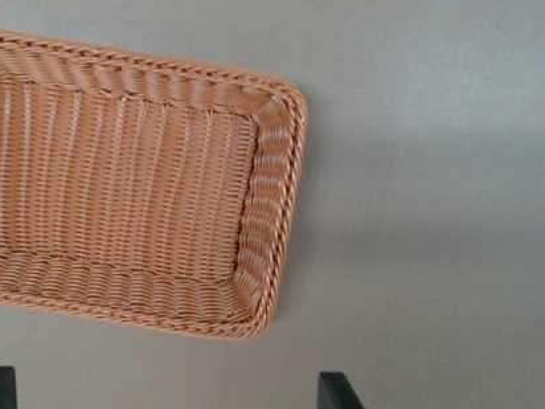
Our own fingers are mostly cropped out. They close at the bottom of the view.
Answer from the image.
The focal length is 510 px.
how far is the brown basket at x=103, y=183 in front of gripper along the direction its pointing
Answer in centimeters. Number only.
36.3
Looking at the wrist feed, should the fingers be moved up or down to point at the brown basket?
up
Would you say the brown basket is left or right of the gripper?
left
